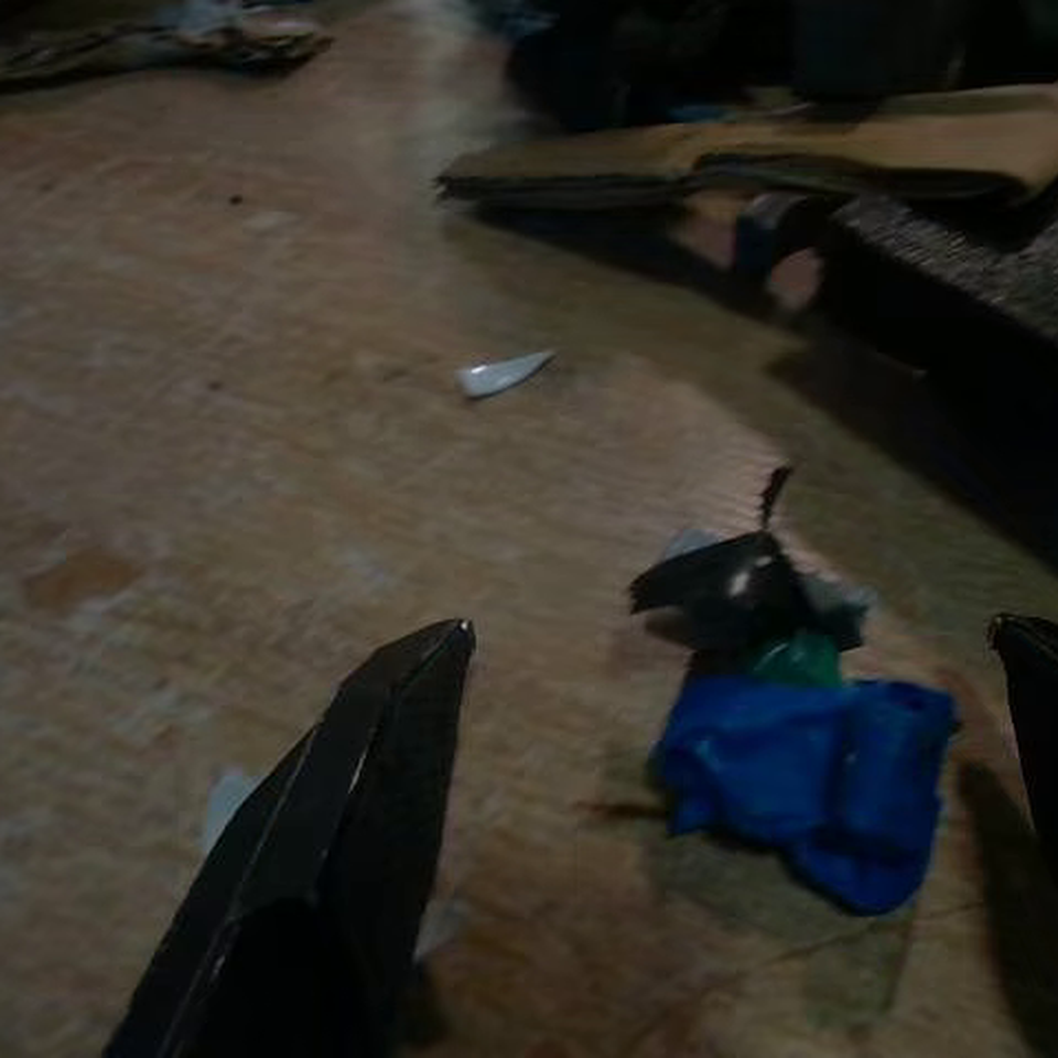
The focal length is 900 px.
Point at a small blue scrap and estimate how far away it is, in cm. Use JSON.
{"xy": [814, 772], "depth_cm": 10.2}
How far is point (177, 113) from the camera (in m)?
0.26
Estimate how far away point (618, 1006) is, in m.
0.10
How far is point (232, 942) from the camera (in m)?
0.06
